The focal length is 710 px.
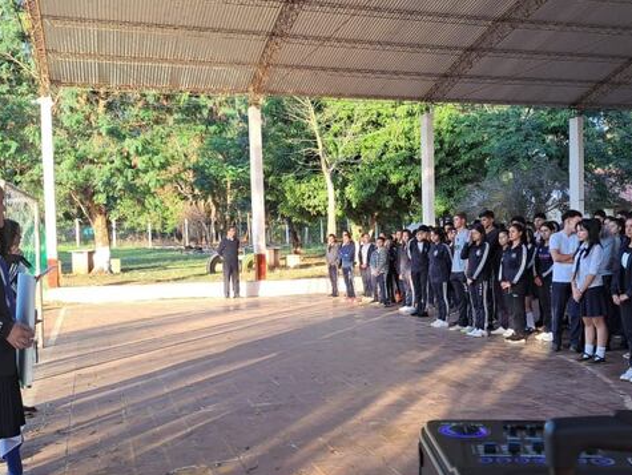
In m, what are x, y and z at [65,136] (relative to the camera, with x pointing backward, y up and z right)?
(-25.32, 3.50, -8.72)

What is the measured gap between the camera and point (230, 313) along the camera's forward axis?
14.8 metres

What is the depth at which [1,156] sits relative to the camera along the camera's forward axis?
953 inches

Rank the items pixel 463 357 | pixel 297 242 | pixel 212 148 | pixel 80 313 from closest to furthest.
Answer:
1. pixel 463 357
2. pixel 80 313
3. pixel 212 148
4. pixel 297 242

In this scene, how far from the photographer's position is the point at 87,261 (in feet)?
92.1

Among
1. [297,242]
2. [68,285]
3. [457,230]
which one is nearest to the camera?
[457,230]

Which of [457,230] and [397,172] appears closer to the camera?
[457,230]

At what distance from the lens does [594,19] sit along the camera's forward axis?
15985mm

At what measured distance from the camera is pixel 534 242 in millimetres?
10526

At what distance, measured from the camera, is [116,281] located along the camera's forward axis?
24400 mm

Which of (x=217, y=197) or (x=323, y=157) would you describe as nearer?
(x=323, y=157)

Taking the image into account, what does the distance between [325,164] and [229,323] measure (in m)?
17.4

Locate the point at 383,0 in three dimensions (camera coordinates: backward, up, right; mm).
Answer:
(-14974, 4877, 1408)

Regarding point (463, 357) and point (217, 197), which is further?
point (217, 197)

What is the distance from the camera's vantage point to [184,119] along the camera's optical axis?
89.9 feet

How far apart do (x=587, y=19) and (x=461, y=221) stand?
6857mm

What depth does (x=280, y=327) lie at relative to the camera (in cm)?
1201

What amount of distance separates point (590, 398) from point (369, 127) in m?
23.7

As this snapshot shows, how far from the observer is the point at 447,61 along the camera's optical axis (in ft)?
57.8

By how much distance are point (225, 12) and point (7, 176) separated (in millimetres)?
13645

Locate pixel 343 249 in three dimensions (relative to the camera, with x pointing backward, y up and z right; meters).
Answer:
(-17.69, -0.31, 0.70)

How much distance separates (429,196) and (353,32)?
6032mm

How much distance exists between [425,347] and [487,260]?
1930mm
